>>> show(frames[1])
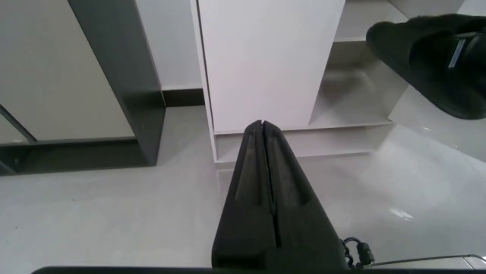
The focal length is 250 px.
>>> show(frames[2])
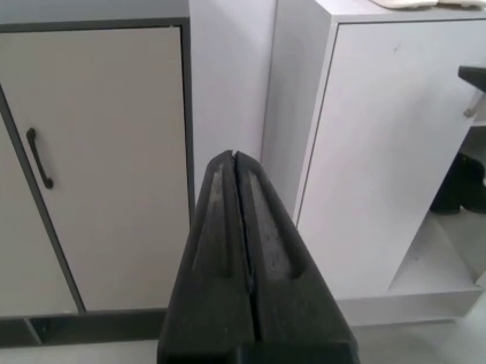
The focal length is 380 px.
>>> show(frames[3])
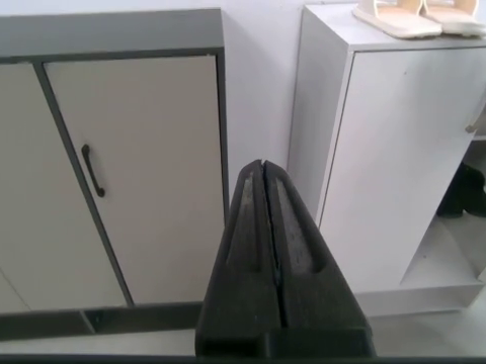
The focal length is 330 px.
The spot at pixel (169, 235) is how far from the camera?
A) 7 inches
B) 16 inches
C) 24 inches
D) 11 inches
C
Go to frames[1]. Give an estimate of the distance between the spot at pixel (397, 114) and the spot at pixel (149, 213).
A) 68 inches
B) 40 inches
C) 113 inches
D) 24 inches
D
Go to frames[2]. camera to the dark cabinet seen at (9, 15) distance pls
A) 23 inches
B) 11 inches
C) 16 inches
C
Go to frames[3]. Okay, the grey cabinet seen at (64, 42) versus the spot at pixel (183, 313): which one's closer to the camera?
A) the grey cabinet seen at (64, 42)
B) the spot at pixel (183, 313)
A
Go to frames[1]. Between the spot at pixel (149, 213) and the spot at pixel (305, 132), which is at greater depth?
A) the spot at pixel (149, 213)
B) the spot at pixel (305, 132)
B
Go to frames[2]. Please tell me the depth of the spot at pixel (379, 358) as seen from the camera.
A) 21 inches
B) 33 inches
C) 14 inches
B
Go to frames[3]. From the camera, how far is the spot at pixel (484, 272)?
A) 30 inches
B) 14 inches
A
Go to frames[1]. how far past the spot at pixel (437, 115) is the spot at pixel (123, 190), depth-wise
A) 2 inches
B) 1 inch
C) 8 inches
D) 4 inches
D
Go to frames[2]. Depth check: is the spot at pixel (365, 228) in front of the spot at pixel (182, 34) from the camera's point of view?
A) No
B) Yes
A
